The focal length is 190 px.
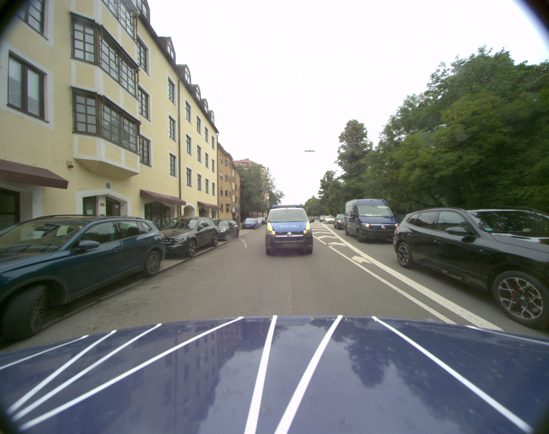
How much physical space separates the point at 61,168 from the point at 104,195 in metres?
2.16

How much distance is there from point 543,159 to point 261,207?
134ft

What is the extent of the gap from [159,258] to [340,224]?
1708 cm

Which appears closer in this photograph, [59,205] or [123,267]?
[123,267]

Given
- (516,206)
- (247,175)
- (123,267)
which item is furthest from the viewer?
(247,175)

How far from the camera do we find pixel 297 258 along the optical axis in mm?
7390

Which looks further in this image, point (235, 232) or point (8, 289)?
point (235, 232)

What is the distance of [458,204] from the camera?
58.2ft

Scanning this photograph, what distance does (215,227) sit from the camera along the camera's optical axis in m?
10.9

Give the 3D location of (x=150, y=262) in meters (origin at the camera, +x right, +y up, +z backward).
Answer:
(-3.39, -1.17, -5.21)

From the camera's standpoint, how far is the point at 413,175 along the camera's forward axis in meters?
14.6

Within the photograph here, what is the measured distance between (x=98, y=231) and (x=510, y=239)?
8182 millimetres

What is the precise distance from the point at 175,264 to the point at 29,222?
17.2ft

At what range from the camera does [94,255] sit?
3586 mm

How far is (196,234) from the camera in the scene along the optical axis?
8.41 metres

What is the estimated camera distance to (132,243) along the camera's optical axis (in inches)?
188

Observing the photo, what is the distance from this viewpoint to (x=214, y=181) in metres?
28.2

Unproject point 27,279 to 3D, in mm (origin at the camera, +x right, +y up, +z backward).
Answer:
(-3333, -811, -2588)

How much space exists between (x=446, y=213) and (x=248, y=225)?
22.7 metres

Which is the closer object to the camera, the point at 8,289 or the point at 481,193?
the point at 8,289

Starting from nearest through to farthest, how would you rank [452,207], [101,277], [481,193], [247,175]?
[101,277] → [481,193] → [452,207] → [247,175]

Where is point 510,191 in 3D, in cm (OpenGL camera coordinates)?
(1420, 165, -1166)

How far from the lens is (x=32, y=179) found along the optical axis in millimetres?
6264
